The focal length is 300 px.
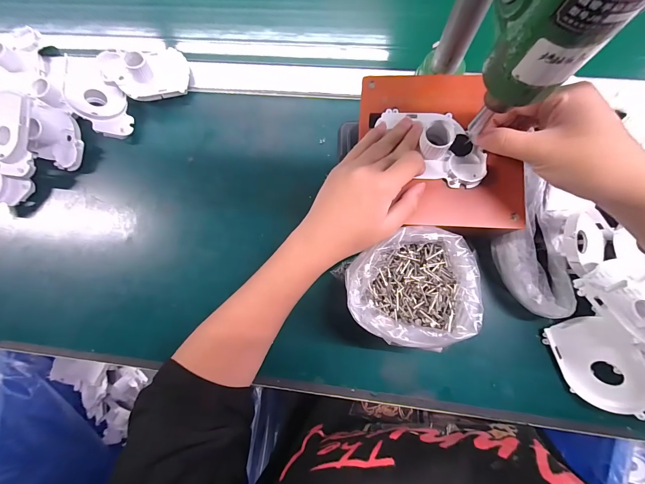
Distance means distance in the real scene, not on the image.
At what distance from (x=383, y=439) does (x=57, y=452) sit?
25.68 inches

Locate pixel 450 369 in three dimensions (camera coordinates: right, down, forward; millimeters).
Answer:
(138, 136, 319)

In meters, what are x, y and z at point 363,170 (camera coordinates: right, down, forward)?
(0.034, -0.059, 0.244)

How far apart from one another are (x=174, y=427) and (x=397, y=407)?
217 mm

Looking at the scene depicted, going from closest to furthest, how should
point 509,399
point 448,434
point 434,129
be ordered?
point 448,434
point 434,129
point 509,399

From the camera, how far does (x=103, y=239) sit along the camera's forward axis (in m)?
0.368

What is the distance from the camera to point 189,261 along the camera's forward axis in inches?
14.08

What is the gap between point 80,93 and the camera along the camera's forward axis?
1.173 ft

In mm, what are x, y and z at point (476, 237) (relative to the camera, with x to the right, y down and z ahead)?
(173, -5, 334)

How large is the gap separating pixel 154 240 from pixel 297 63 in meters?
0.320

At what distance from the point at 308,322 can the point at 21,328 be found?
35.0 cm

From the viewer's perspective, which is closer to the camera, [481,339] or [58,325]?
[481,339]

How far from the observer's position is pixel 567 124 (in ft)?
0.664

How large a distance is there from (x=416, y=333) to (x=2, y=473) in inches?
27.62

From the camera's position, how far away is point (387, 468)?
0.201 metres

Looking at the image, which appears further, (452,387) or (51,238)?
(51,238)

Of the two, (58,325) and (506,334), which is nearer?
(506,334)

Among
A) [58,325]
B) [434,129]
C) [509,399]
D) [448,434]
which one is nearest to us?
[448,434]

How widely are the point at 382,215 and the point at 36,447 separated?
28.17 inches

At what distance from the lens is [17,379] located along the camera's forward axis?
0.499 meters

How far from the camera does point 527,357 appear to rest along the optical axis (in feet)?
1.019

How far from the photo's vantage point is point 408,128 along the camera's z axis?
276mm

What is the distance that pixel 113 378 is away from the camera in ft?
1.965
